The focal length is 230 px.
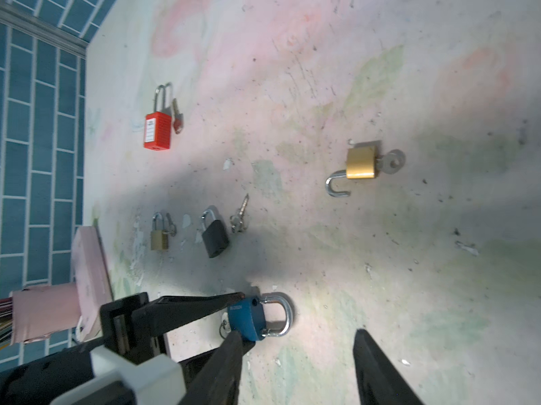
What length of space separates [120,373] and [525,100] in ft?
0.81

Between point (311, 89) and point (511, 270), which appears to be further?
point (311, 89)

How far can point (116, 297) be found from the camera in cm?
46.4

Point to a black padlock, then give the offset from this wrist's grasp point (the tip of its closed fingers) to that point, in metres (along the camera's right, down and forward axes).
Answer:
[213, 234], offset (-0.070, -0.020, 0.167)

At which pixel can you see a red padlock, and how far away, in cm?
[157,129], 34.3 cm

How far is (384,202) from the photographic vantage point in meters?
0.15

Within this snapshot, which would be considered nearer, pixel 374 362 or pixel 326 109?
pixel 374 362

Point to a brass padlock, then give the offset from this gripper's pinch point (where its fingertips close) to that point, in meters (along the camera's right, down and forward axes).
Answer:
(360, 163), offset (0.054, -0.079, 0.063)

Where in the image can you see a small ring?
[224, 324]

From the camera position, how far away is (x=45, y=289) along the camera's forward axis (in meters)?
0.51

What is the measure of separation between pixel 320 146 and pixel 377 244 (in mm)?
86

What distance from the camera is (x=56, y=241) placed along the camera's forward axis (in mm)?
648

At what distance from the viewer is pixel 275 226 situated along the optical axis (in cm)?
21.4

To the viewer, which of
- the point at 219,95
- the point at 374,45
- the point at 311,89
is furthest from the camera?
the point at 219,95

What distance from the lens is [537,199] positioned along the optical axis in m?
0.10

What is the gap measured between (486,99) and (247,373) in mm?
281

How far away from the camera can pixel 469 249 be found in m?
0.12

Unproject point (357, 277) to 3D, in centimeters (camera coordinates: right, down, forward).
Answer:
(6.4, 5.2, 16.1)

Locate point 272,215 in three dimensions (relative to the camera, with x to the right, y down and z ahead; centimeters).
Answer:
(0.4, 1.2, 21.8)

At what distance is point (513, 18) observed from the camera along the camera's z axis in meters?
0.11

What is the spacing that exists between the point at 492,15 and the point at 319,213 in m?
0.15
